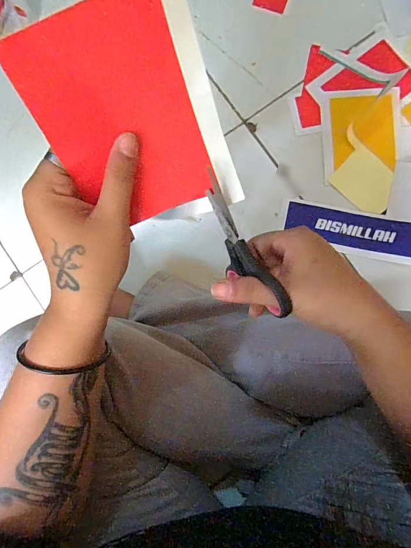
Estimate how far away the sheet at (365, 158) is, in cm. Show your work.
Endpoints: (362, 94), (362, 211)
True span ≈ 17.1 cm
Span in pixels = 211 - 94 = 117 px
Focal length ≈ 340 px
Distance = focal length × true span / span in pixels = 340 × 17.1 / 117 = 49.7 cm
